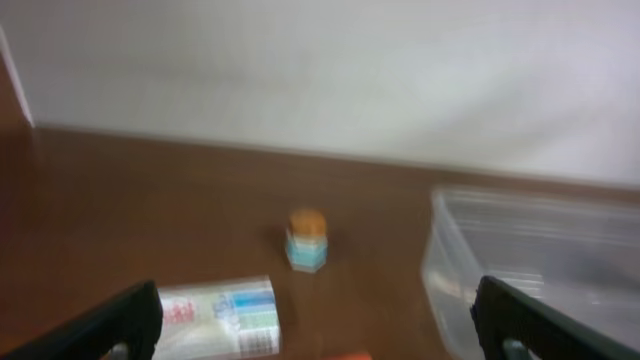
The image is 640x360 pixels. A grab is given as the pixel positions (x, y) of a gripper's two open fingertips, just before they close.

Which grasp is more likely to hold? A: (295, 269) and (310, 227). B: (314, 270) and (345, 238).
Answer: A

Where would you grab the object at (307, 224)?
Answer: [[282, 237], [330, 257]]

